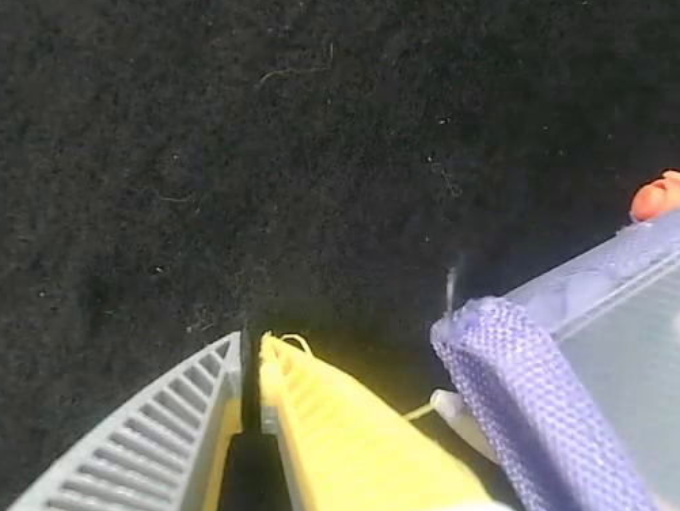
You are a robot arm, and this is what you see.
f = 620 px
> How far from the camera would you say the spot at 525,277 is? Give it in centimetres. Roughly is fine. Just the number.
14
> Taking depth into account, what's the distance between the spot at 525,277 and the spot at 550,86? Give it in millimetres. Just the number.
44
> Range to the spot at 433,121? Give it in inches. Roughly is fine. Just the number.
5
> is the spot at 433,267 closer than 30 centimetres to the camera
yes
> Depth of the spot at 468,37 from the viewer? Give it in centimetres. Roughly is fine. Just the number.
14
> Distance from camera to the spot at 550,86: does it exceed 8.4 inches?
no
